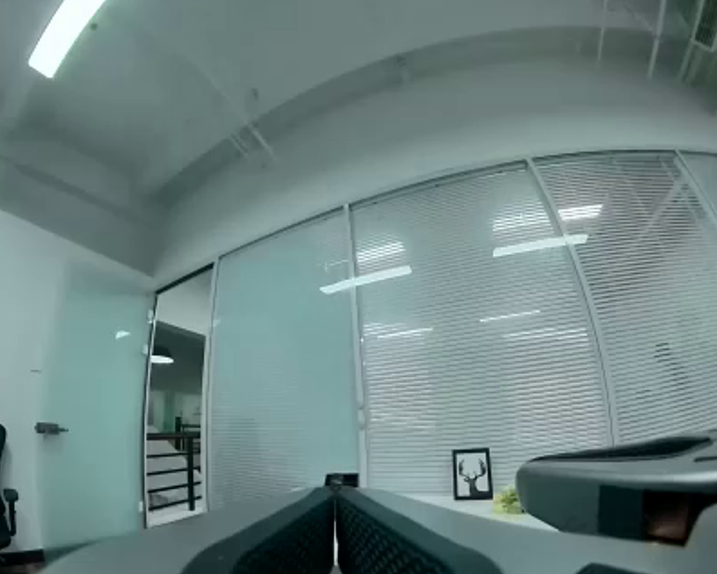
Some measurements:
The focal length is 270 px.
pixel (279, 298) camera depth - 1.7 m
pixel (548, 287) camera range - 1.1 m
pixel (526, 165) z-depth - 1.4 m
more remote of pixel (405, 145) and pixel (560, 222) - pixel (405, 145)
